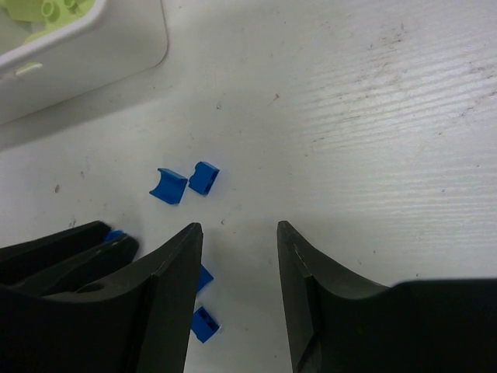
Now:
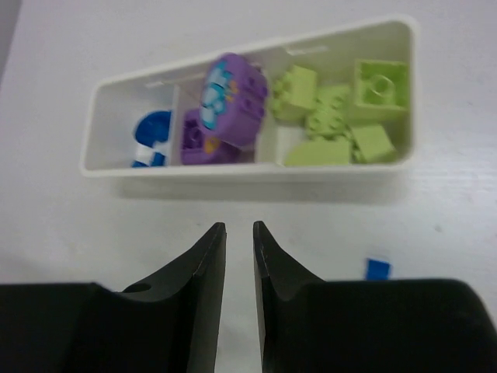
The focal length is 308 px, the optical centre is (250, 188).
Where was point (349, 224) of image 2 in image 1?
[133, 131]
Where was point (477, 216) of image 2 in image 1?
[254, 77]
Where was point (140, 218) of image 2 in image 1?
out of view
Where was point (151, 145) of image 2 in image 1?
out of view
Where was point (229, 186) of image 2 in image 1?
[6, 130]
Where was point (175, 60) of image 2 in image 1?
out of view
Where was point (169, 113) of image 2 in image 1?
out of view
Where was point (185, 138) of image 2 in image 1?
out of view
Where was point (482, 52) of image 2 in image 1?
out of view
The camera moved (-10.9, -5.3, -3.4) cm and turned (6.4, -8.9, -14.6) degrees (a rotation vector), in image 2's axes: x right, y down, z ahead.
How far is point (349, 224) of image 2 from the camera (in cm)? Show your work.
In image 1: (133, 131)
Lens distortion: small
With the camera's turn undone = (133, 131) rotated by (-6.4, 8.9, 14.6) degrees = (199, 147)
Disparity in x = 199 - 349 = -150 px
Pixels from centre = 199 - 250 = -51 px
Depth = (focal length * move right - pixels from centre * move ahead) / disparity = (308 * (-10.9) - (-51) * (-3.4)) / (-150) = (-3357.2 - 173.4) / (-150) = -3530.6 / (-150) = 23.5 cm
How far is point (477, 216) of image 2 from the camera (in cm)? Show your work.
In image 1: (254, 77)
Lens distortion: small
With the camera's turn undone = (254, 77) rotated by (-6.4, 8.9, 14.6) degrees = (324, 123)
Disparity in x = 324 - 477 = -153 px
Pixels from centre = 324 - 250 = 74 px
Depth = (focal length * move right - pixels from centre * move ahead) / disparity = (308 * (-10.9) - 74 * (-3.4)) / (-153) = (-3357.2 - (-251.6)) / (-153) = -3105.6 / (-153) = 20.3 cm
